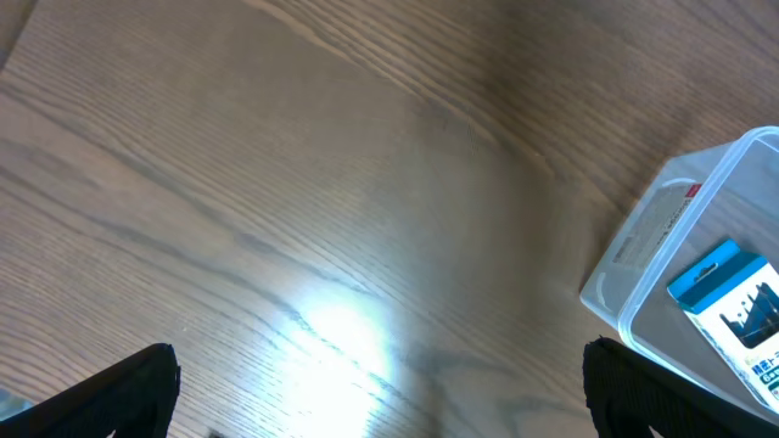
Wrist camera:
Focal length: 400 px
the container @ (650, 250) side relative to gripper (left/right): right
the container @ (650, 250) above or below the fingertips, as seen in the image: above
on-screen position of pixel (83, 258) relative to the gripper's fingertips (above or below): above
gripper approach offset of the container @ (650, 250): 186 millimeters
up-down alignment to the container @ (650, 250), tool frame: 78 millimeters down
